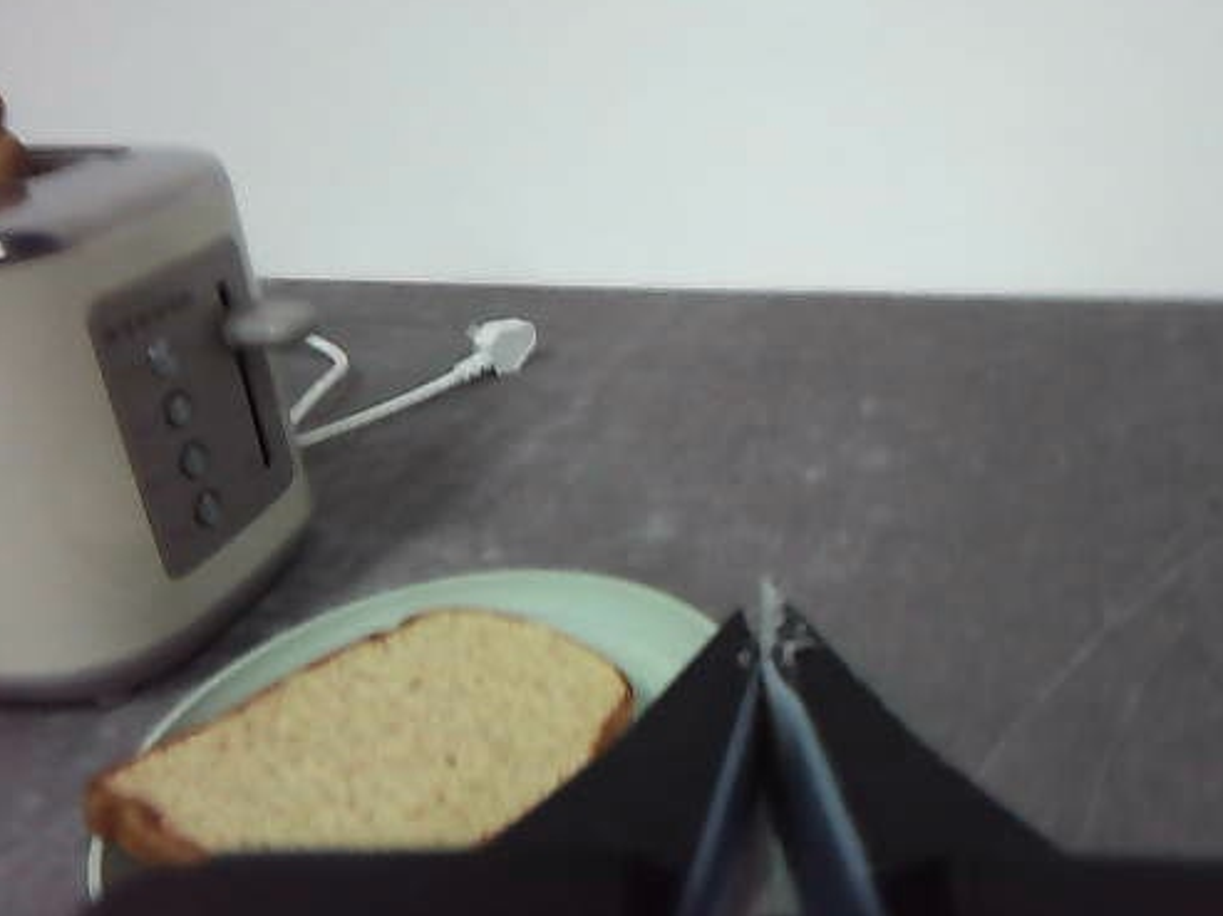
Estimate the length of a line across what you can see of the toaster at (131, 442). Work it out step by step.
Physical span ≈ 19.9 cm
Endpoints: (131, 150), (131, 683)
Span in pixels = 683 - 150 = 533 px
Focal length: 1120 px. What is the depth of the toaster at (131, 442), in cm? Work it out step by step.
Depth = focal length × physical span / span in pixels = 1120 × 19.9 / 533 = 41.8 cm
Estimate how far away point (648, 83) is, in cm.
75.9
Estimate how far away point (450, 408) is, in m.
0.65
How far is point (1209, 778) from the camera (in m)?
0.36
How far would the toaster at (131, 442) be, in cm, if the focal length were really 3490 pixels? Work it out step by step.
Depth = focal length × physical span / span in pixels = 3490 × 19.9 / 533 = 130.3 cm
